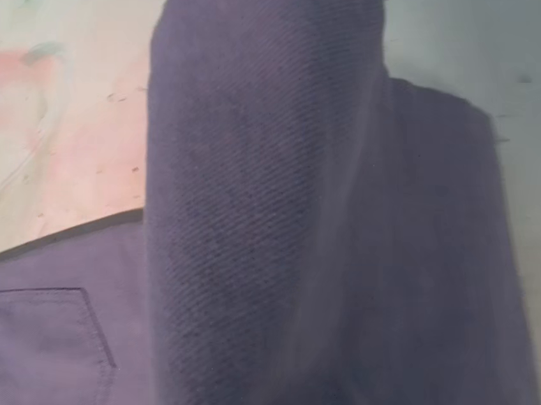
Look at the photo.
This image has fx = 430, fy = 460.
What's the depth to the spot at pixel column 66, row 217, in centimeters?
Close to 33.7cm.
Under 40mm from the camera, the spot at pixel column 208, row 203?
no
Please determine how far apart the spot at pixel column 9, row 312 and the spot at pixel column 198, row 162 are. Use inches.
~12.9in
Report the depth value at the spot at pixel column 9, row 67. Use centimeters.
37.5cm or so.
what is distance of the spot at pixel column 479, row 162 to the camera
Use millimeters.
Close to 261mm.
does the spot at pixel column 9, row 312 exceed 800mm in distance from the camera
no
